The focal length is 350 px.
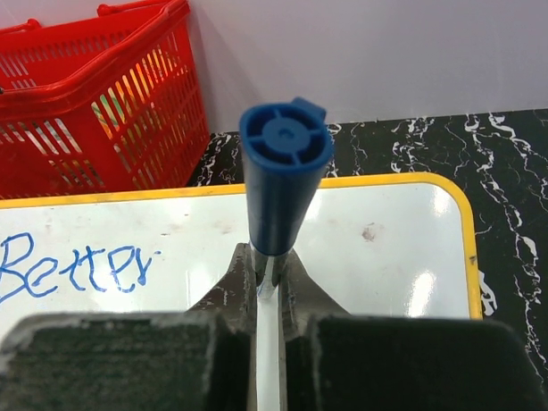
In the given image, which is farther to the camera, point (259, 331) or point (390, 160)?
point (390, 160)

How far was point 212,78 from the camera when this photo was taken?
0.610m

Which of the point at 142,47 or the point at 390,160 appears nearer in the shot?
the point at 142,47

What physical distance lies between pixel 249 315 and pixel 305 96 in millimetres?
561

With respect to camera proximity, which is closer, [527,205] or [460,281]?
[460,281]

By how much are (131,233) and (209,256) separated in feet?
0.171

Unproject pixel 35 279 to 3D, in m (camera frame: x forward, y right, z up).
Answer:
(0.221, -0.153, -0.047)

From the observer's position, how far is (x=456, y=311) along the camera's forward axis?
17.0cm

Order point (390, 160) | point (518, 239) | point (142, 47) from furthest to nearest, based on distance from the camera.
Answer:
point (390, 160) > point (142, 47) > point (518, 239)

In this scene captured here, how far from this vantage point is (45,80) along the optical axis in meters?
0.640

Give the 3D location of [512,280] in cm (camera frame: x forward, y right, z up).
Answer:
(34.4, 23.9, -7.5)

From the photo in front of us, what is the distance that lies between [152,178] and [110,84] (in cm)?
13.7

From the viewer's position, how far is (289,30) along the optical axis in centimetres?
53.5

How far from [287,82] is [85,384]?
606 millimetres

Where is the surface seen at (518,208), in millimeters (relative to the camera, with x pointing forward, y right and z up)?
(409, 290, -4)

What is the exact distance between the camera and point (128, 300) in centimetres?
20.7

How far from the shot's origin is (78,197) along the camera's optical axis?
22.1cm

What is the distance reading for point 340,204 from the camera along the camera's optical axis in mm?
190

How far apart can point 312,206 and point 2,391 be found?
170 mm

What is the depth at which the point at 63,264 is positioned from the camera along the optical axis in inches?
8.61

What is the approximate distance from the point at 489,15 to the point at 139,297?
557 mm

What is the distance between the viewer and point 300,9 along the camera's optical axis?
512 mm

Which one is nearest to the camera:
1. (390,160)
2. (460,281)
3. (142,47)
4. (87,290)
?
(460,281)
